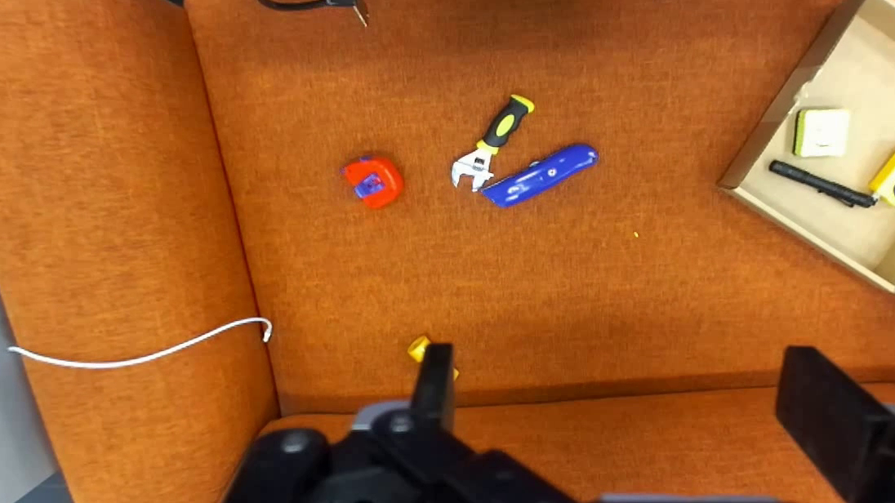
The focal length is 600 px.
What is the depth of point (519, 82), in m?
0.69
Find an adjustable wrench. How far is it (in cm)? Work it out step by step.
Location: (470, 165)
Edge pixels: (468, 175), (531, 102)
Size in pixels = √((531 − 468)² + (175 − 102)²) = 96 px
Real size ≈ 10.9 cm
Depth = focal length × real size ÷ size in pixels = 600 × 10.9 ÷ 96 = 68.1 cm
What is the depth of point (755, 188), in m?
0.72
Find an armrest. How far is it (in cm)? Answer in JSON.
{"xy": [114, 248], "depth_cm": 60.2}
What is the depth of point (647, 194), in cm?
72.1
